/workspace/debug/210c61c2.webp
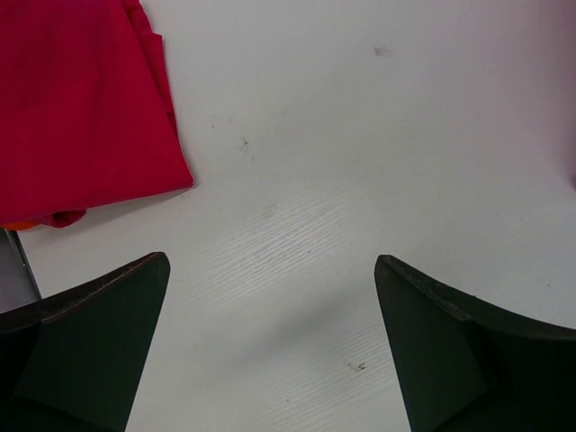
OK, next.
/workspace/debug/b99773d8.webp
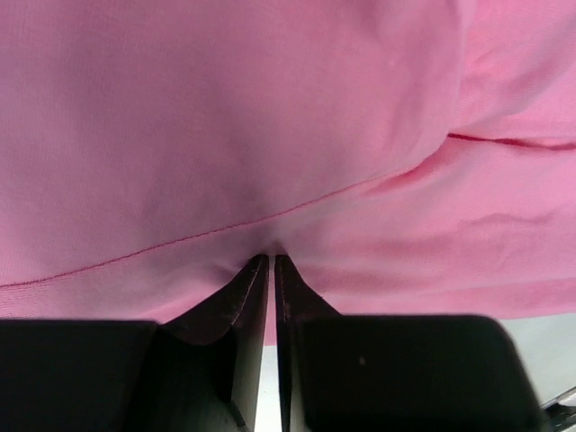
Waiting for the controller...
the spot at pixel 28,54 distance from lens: 8.7 cm
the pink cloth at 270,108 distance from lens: 10.7 cm
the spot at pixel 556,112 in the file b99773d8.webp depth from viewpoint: 12.5 cm
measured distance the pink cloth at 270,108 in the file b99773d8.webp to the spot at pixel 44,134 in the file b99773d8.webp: 6.4 cm
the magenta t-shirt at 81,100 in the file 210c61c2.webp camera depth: 34.2 cm
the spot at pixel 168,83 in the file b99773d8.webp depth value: 9.7 cm
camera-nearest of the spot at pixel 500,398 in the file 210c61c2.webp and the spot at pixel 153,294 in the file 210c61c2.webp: the spot at pixel 500,398 in the file 210c61c2.webp
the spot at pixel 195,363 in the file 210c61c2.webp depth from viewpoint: 37.2 cm
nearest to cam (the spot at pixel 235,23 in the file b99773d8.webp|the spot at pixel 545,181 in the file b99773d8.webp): the spot at pixel 235,23 in the file b99773d8.webp
